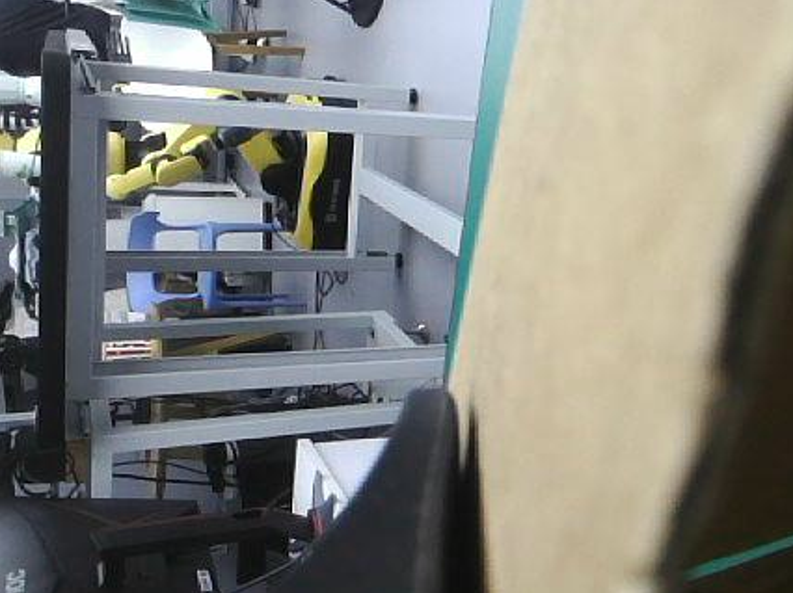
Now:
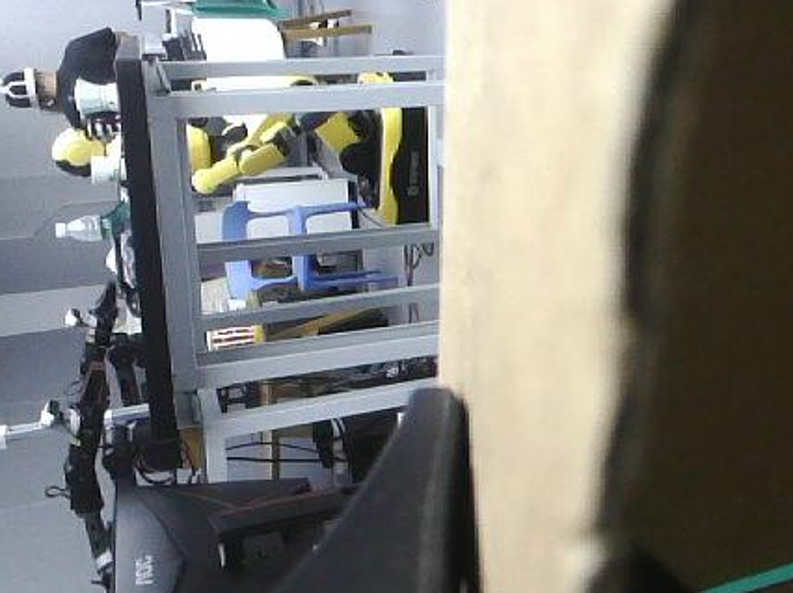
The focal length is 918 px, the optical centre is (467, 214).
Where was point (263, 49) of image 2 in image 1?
[190, 59]
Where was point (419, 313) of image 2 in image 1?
[325, 340]
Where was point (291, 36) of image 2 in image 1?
[220, 49]
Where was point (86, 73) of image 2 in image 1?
[7, 61]
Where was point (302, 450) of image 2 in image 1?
[191, 472]
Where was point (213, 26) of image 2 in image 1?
[141, 31]
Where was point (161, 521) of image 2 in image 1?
[38, 534]
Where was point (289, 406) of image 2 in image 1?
[182, 425]
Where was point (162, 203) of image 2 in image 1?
[75, 204]
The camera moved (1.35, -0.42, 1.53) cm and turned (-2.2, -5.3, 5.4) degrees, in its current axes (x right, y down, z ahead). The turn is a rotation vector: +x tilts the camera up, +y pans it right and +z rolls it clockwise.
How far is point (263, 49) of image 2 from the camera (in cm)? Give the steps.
Same point in image 1: (190, 59)
Lens distortion: small
Corrected for the turn = (190, 59) rotated by (2.2, 5.3, -5.4) degrees = (264, 49)
Parallax in x = 264 - 263 = 1 px, too small to triangulate
Depth ~ 341.9 cm
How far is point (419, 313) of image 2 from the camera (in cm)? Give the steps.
Same point in image 1: (325, 340)
Lens distortion: small
Corrected for the turn = (325, 340) rotated by (2.2, 5.3, -5.4) degrees = (422, 312)
Parallax in x = 422 - 419 = 3 px, too small to triangulate
Depth ~ 297.4 cm
